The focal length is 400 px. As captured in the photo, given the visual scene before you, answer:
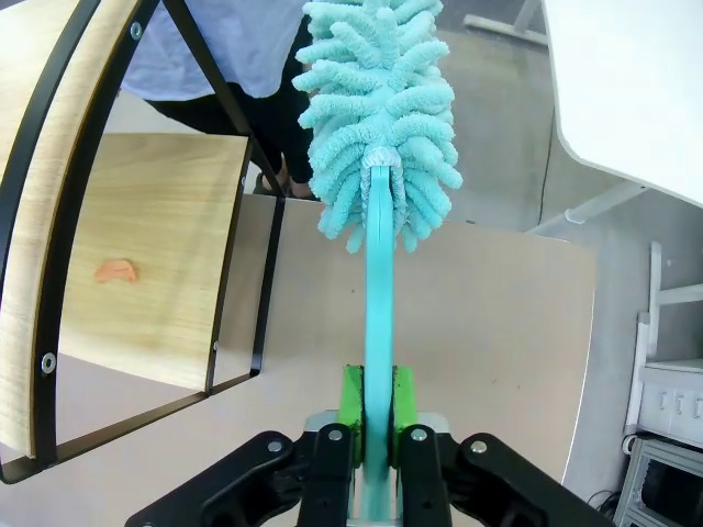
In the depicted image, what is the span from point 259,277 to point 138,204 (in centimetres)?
16.5

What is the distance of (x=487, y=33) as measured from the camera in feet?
4.156

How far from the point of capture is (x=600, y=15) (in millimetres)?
455

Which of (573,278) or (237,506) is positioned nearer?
(237,506)

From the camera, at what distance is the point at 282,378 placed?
44.3 cm

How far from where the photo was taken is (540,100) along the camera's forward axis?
122.2cm

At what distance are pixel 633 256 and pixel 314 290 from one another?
1266 millimetres

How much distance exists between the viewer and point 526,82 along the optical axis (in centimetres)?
123.3

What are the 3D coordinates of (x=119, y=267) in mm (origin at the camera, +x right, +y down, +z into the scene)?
(-212, -6, 342)

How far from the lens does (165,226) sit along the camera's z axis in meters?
0.345

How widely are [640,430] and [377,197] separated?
1518 mm

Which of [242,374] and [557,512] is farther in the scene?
[242,374]

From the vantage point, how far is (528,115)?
122.1cm

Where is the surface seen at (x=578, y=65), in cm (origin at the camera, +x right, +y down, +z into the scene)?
(33.5, -29.6, 44.5)

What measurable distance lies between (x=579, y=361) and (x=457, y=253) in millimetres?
200

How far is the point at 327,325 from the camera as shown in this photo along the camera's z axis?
446mm

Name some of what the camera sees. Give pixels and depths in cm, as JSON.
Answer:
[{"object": "shelf", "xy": [122, 265], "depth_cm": 34.2}, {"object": "duster", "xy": [379, 110], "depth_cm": 13.9}]

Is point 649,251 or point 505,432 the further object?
point 649,251
